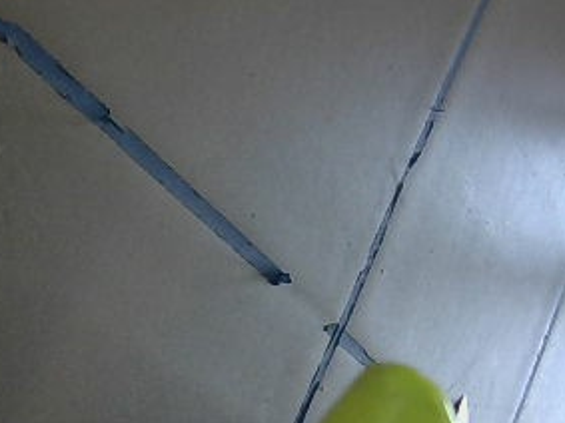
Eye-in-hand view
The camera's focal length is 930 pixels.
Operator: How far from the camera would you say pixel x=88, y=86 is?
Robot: 40.0 cm
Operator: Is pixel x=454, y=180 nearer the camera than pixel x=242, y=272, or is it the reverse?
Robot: pixel x=242, y=272
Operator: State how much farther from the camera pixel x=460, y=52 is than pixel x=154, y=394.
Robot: 21.0 cm
